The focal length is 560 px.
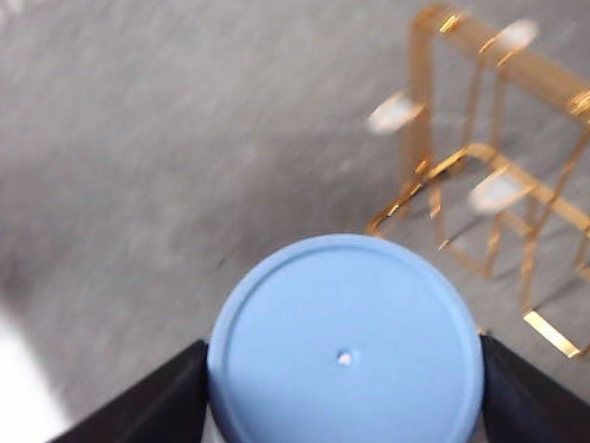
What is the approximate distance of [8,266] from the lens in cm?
50.1

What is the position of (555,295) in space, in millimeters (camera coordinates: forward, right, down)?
(384, 183, 52)

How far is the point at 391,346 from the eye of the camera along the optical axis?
4.49 inches

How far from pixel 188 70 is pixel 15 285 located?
26.7cm

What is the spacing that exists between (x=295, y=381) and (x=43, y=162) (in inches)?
20.44

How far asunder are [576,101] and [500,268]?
0.564ft

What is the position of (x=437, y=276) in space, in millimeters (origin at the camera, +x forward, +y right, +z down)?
(121, 31, 12)

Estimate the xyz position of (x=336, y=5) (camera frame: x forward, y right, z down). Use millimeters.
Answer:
(615, 45, -236)

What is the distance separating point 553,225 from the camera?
41.5 cm

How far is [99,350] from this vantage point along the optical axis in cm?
43.8

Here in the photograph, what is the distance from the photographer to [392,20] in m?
0.582

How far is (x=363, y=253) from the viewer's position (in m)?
0.125

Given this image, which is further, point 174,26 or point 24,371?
point 174,26

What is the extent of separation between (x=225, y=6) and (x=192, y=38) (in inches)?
2.29

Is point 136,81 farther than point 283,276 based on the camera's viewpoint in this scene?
Yes

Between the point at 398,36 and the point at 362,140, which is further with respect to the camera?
the point at 398,36

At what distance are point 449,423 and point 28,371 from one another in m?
0.412

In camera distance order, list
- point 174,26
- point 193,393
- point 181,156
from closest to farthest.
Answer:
point 193,393, point 181,156, point 174,26

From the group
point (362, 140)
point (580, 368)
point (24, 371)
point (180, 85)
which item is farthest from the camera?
point (180, 85)

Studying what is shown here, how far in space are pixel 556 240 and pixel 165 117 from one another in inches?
14.89

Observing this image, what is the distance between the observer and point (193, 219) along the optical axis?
0.489m

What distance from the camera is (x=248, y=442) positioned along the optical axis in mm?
108

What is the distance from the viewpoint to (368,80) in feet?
1.775
